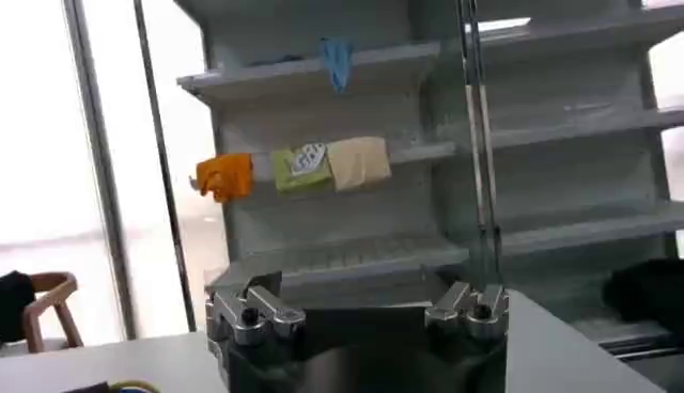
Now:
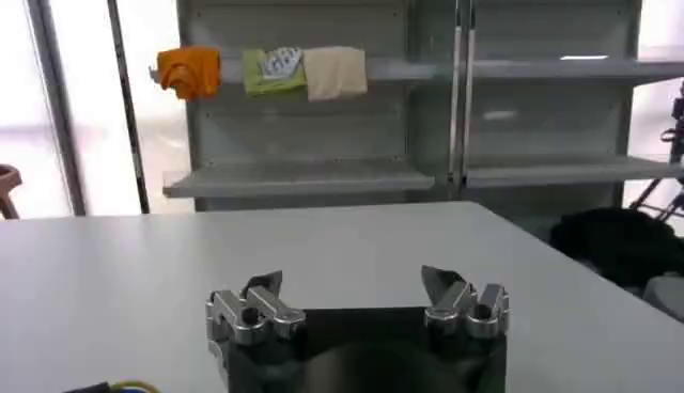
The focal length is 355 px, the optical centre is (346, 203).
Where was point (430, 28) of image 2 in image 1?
[443, 107]
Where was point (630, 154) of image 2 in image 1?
[673, 198]
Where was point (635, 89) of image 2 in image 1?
[663, 133]
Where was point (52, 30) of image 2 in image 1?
[107, 148]
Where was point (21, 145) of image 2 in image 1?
[78, 251]
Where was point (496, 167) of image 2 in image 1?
[531, 229]
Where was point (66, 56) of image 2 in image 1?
[118, 168]
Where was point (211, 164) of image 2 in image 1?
[247, 254]
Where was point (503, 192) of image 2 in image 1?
[543, 252]
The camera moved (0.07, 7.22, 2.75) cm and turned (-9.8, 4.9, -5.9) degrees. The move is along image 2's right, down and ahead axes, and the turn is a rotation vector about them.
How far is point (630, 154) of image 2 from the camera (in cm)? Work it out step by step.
Same point in image 1: (673, 198)
Lens distortion: small
Corrected for the turn = (673, 198) rotated by (9.8, -4.9, 5.9) degrees = (625, 170)
Disparity in y = 170 − 154 = 16 px
Pixels from centre = 170 − 203 = -33 px
Depth = (focal length × move down − pixels from centre × move ahead) ÷ disparity = (355 × 7.22 − (-33) × 2.75) ÷ 16 = (2563.1 − (-90.75)) ÷ 16 = 2653.85 ÷ 16 = 165.9 cm
